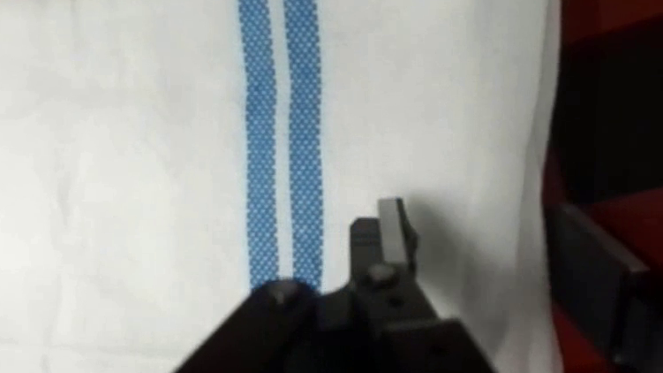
- Of the two, the towel at (x=142, y=142) and the spot at (x=237, y=327), which one is farther back?
- The towel at (x=142, y=142)
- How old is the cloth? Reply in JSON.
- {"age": null, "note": "can't tell from the photo"}
- Checking: how far is the spot at (x=290, y=367) from the towel at (x=142, y=142)? Roughly is fine.
- 12 centimetres
- Can you tell how far the spot at (x=10, y=33) is from the camera? Roughly is fine.
- 23 centimetres
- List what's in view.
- A white cloth with two blue stripes, a dark gripper, a red and black surface, and a dark object at the right edge.
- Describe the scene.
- A white cloth with a pair of blue stripes fills most of the view, with a dark gripper reaching in from the bottom. Along the right side, a red and black surface shows past the cloth's edge, with a blurry dark object in front of it.
- how much deeper in the frame is the spot at (x=242, y=64) than the spot at (x=290, y=367)
Roughly is fine.
- 8 centimetres
